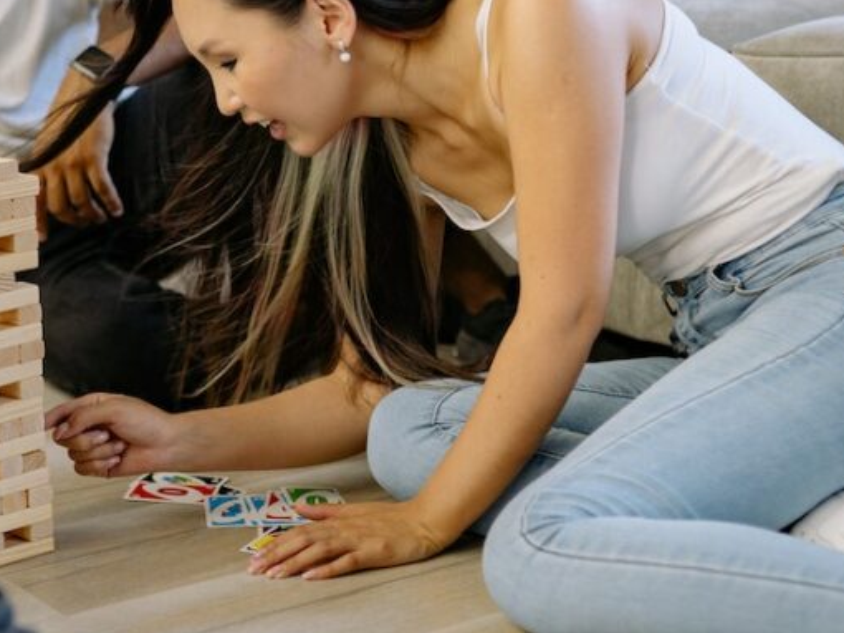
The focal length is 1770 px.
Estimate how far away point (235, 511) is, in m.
1.93
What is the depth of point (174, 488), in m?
2.01
